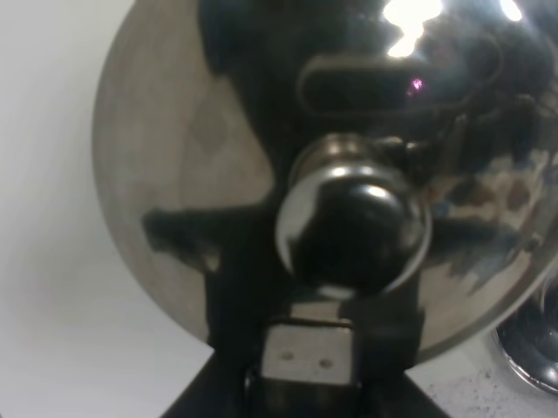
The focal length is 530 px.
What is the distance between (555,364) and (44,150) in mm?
281

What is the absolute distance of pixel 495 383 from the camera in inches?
10.21

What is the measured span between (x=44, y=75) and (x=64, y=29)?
28 millimetres

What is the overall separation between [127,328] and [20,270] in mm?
76

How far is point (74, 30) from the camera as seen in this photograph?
26.8cm

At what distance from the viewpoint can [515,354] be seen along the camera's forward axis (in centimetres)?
25.1

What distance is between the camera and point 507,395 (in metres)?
0.259

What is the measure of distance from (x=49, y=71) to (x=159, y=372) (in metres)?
0.178

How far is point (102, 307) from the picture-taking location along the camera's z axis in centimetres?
31.1

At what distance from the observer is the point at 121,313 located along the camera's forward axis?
30.9 centimetres

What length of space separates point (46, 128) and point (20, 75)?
3.1 cm

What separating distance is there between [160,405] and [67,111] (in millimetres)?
178

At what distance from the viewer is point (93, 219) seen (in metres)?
0.295

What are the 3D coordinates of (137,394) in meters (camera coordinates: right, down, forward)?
(-0.084, 0.114, 0.323)

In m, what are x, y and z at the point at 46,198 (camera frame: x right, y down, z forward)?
(-0.130, -0.004, 0.302)

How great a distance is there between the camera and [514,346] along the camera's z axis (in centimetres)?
25.0

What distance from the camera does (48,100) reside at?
285 mm

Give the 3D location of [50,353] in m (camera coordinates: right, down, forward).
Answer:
(-0.142, 0.093, 0.336)
